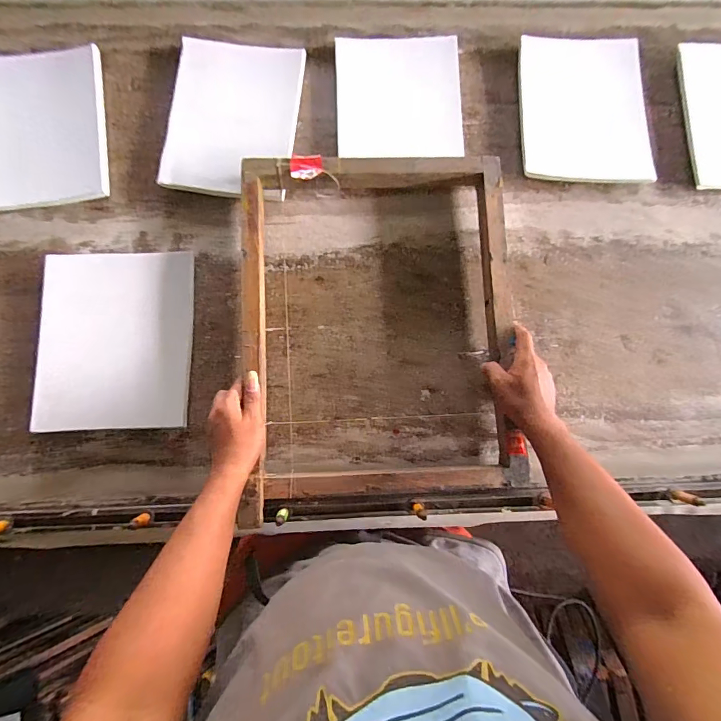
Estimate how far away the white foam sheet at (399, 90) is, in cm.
68.7
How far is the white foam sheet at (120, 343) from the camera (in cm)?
61.8
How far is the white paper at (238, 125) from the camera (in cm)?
66.8
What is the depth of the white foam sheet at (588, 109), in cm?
69.0
